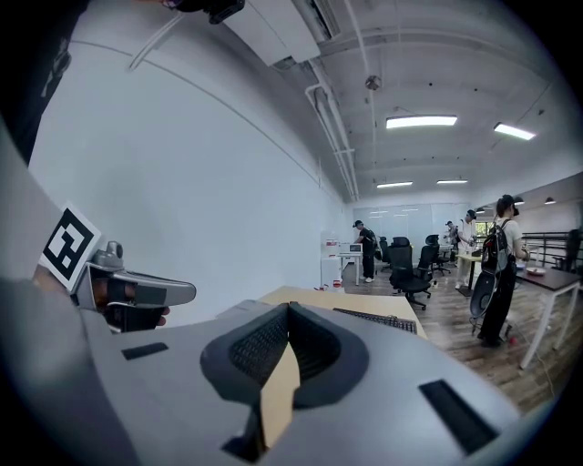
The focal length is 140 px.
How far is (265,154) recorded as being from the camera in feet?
3.555

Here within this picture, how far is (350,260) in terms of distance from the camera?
5265 mm

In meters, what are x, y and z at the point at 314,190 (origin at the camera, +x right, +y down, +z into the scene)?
(0.377, -0.732, 2.143)

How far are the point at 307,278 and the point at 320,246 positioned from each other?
682mm

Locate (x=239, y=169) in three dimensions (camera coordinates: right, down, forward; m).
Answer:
(-0.351, -0.446, 0.841)

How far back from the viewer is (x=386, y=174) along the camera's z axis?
420.5 cm

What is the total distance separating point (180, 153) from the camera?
50.3 cm

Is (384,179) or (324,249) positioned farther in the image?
(384,179)

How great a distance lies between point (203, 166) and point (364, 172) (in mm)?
5316

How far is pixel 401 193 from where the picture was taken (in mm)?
4204

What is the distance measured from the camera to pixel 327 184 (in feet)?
9.525

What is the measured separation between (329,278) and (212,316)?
1865 millimetres

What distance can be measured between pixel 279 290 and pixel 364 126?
3.655 meters

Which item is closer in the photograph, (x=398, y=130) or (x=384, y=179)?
(x=398, y=130)

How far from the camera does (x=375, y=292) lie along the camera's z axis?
2465mm

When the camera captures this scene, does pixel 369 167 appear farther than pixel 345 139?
Yes

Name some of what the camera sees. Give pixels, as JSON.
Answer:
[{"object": "keyboard", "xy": [375, 320]}]

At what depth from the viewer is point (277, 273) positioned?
3.880 feet
